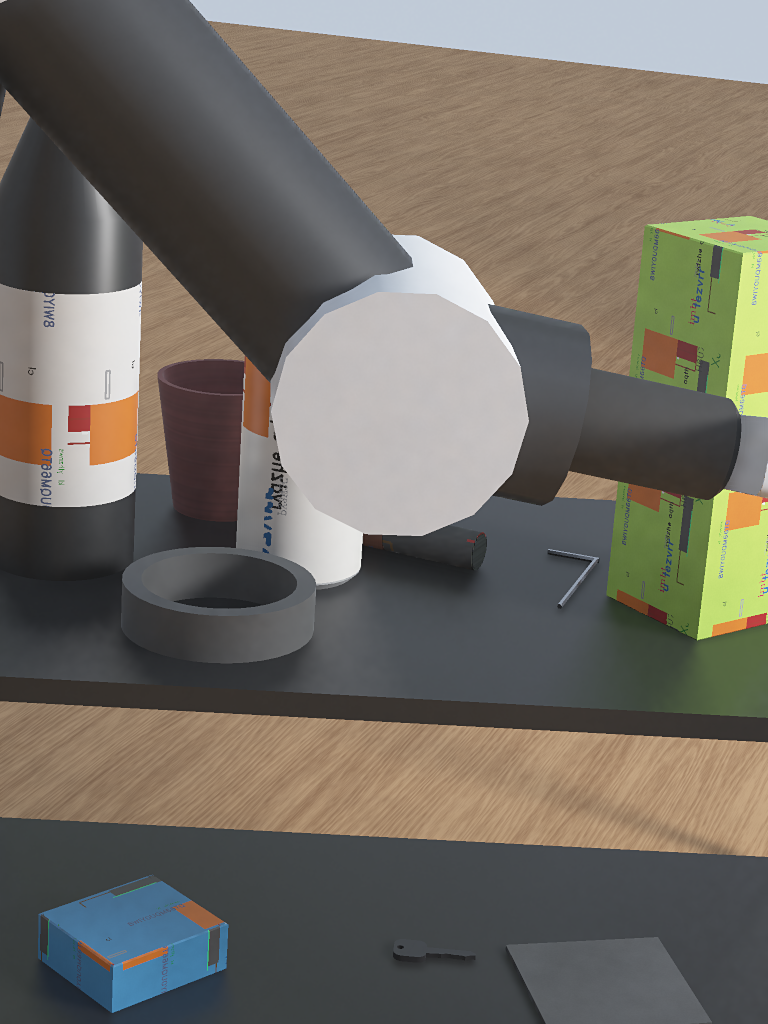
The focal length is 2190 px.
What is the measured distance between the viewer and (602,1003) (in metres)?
1.199

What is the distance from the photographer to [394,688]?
1.018 m

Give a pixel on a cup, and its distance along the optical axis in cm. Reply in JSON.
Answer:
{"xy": [203, 435], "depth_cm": 120.1}

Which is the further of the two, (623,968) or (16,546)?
(623,968)

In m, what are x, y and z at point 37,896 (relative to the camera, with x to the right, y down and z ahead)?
(-0.202, 0.224, 1.277)

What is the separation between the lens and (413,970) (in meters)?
1.226

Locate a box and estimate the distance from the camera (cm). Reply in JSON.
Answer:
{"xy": [714, 352], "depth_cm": 106.0}

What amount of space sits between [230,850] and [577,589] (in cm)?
31.8

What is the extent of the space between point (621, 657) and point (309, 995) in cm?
27.6

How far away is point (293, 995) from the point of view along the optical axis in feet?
3.913

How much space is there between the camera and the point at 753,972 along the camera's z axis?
124.8 cm

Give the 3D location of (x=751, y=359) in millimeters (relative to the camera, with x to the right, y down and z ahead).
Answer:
(178, -74, 1061)

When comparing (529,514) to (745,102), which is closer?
(529,514)

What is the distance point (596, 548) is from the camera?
1222mm

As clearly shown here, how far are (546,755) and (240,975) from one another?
0.389 metres

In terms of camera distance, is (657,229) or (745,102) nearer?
(657,229)

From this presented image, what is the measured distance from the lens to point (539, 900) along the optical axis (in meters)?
1.311

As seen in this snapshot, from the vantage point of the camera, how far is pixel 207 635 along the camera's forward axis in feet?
3.374

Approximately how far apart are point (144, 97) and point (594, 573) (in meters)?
0.473
